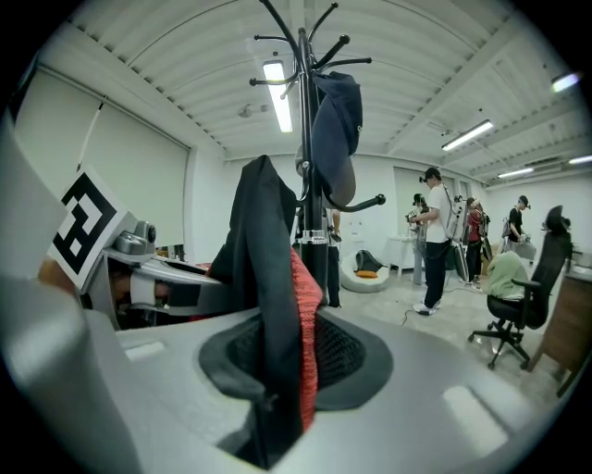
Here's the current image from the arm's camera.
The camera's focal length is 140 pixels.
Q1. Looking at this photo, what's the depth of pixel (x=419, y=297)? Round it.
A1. 155 centimetres

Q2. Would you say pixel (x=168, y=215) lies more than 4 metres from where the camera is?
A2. No

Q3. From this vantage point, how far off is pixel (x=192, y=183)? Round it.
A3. 203 centimetres

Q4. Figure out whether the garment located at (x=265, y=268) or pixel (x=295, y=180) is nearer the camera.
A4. The garment located at (x=265, y=268)

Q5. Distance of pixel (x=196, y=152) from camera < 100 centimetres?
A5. No

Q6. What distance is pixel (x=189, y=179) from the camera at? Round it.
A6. 203 centimetres

